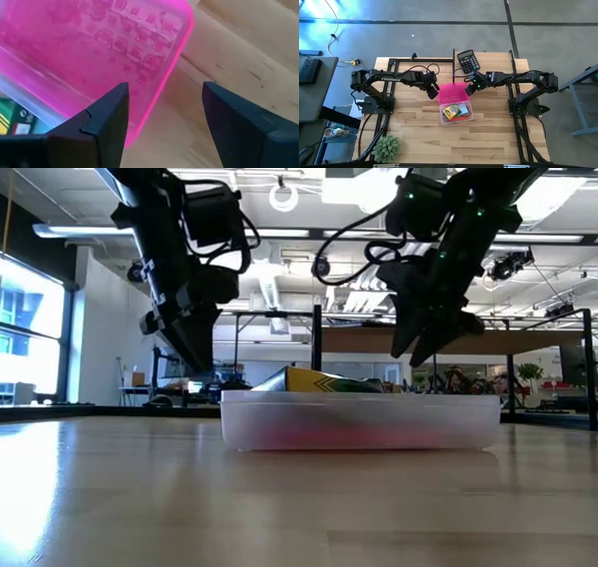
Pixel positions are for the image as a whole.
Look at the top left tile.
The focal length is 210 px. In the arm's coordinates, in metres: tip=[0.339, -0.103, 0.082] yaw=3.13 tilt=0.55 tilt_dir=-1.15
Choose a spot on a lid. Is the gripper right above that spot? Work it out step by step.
Lid: at (77, 31)
Where the gripper would land: (185, 88)
Gap right in the picture ~ -0.109 m
Gap up in the picture ~ 0.058 m
Picture right, in the arm's axes = (cos(yaw), sin(yaw)) = (cos(3.13), sin(3.13)) = (-1.000, 0.012)
Picture up, in the arm's axes = (-sin(yaw), cos(yaw)) = (-0.012, -1.000)
Move = gap right * picture right + gap up * picture up = -0.109 * (-1.000, 0.012) + 0.058 * (-0.012, -1.000) = (0.108, -0.059) m
Goal = tip + move = (0.339, -0.103) + (0.108, -0.059) = (0.447, -0.162) m
Distance to move = sqrt(0.108**2 + (-0.059)**2) = 0.123 m
Lined up (within 0.02 m)? 0.123 >= 0.02, so no
